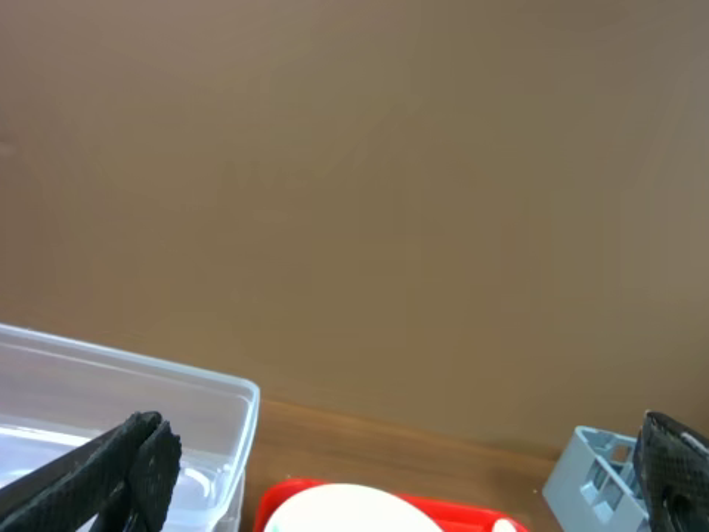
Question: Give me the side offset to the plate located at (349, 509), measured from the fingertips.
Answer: 5.7 cm to the left

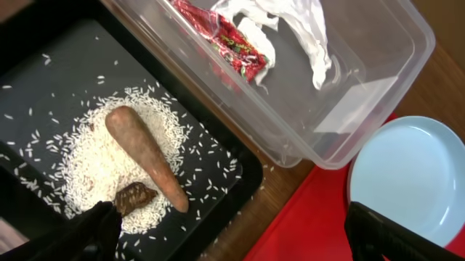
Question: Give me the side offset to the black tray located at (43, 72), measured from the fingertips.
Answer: 19.5 cm to the left

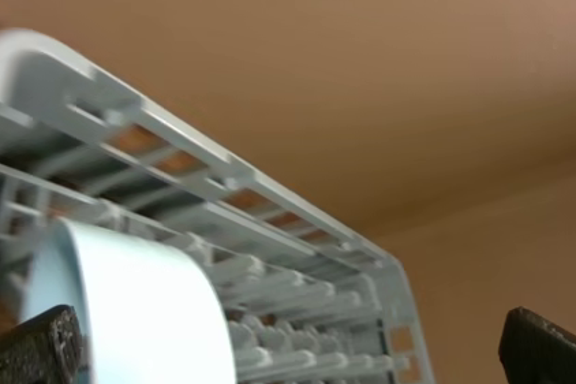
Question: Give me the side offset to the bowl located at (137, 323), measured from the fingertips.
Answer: 4.4 cm to the left

